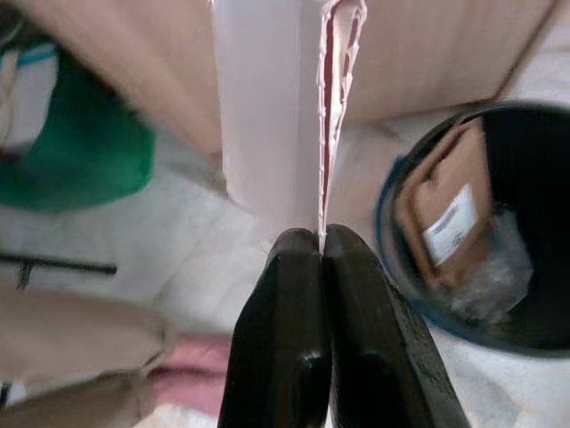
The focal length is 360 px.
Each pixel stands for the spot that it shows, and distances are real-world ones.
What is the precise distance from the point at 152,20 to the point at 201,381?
1.890 ft

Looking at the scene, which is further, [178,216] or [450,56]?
[178,216]

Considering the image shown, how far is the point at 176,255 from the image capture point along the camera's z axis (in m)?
0.800

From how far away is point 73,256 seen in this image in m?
0.848

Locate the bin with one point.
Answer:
(533, 223)

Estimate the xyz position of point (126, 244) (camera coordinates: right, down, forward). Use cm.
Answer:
(-36.9, 7.1, 83.1)

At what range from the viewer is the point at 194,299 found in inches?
30.26

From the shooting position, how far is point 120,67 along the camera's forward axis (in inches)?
18.41

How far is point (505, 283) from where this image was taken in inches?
22.22

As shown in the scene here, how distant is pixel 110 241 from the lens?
0.840 metres

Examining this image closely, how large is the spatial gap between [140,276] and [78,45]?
52.1cm

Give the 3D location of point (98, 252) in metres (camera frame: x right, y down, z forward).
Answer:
(-0.437, 0.091, 0.839)

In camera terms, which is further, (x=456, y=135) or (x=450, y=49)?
(x=450, y=49)

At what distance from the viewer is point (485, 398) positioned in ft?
1.954

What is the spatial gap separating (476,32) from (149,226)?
72.3 cm

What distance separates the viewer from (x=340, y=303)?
0.064 metres

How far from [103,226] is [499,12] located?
858 mm

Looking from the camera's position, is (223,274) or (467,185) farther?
(223,274)
